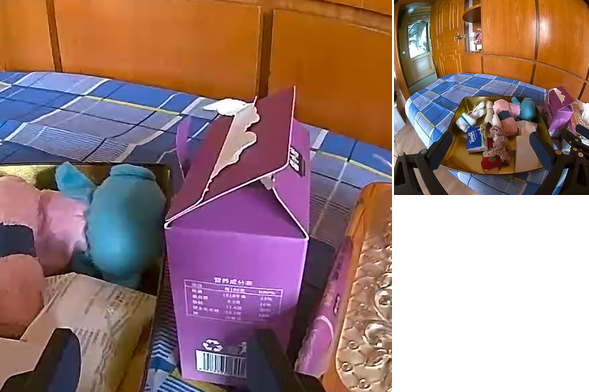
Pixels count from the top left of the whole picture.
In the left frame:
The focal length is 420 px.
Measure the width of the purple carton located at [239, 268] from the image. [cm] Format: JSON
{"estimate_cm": 5.9}
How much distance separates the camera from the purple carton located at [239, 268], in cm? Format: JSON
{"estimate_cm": 17.3}
